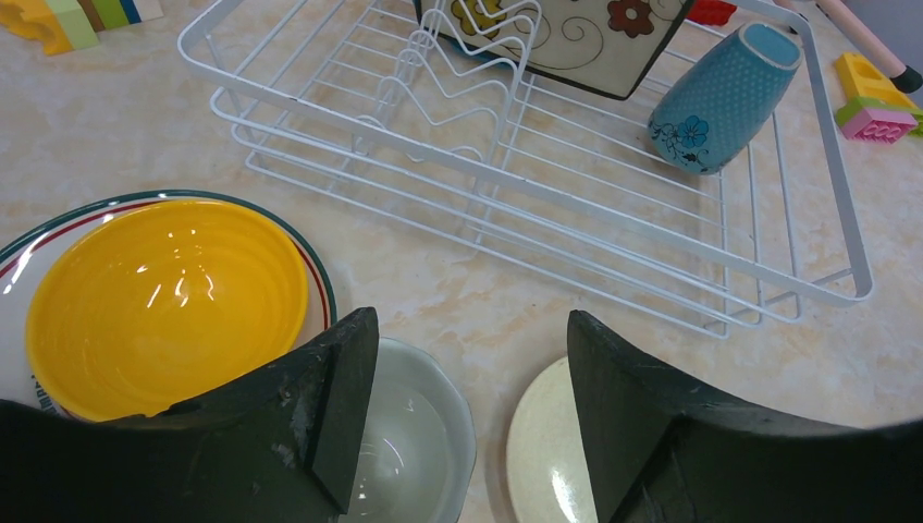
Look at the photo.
**With pixel x increasing to the right, is the blue cup's x-coordinate minus the image centre's x positive or negative?**
positive

**If the camera pans steadily, which direction, right or left, makes the blue cup drop out of view soonest?**
left

**Which way, left or right, should you tell someone standing behind the camera and facing the same way to turn so the stripe-rimmed plate located at [29, 255] is straight ahead?**
left

